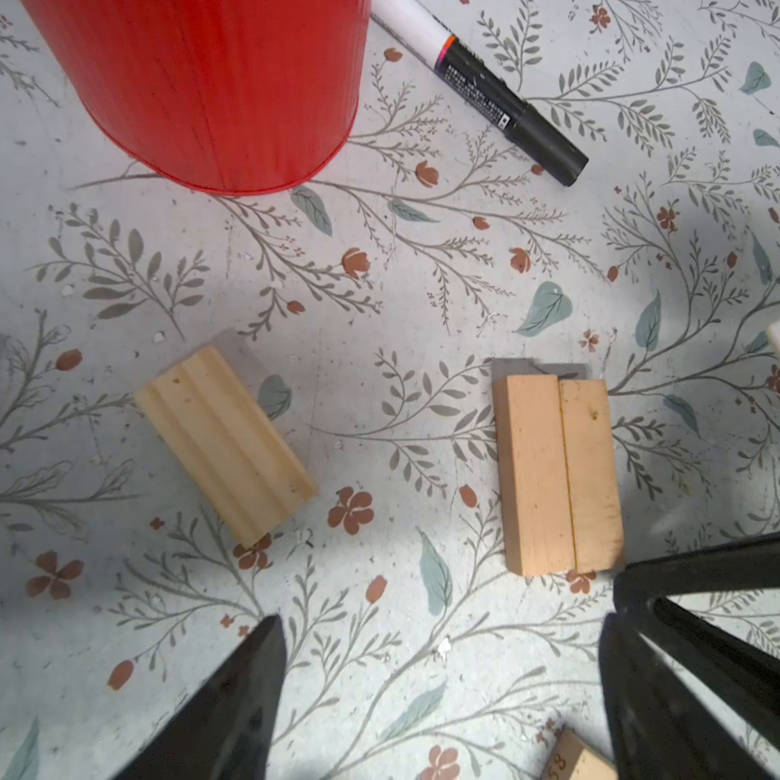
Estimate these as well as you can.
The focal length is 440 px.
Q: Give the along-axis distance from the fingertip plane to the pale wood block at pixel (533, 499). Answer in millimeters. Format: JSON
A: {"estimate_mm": 78}
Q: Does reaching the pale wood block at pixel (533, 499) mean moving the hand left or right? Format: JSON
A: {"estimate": "right"}
